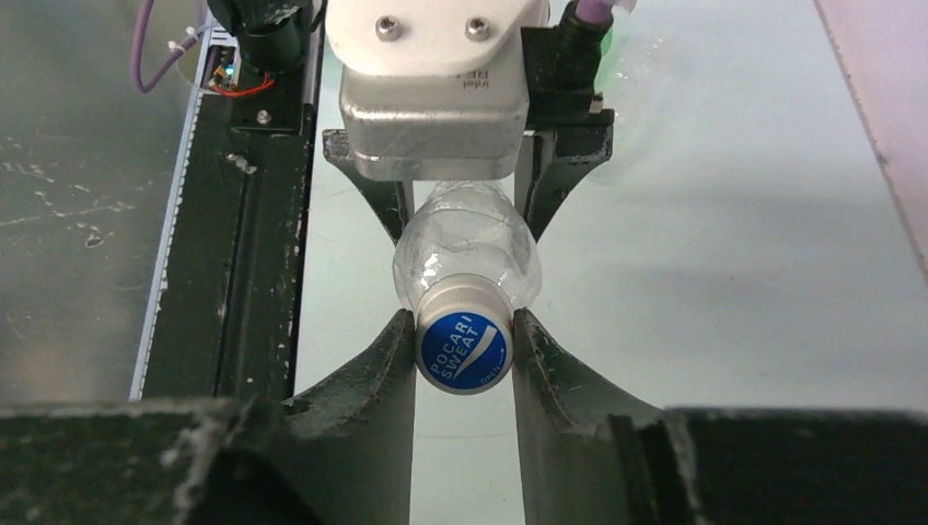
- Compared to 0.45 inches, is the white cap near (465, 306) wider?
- Yep
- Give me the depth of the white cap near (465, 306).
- About 129 millimeters
